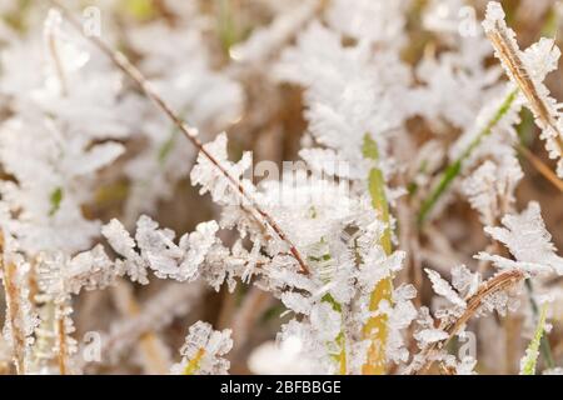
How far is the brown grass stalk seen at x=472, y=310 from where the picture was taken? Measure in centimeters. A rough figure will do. 26 centimeters
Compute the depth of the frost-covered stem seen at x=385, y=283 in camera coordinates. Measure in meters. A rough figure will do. 0.27 meters
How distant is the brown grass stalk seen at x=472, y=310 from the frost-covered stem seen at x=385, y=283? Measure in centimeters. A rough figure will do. 2 centimeters
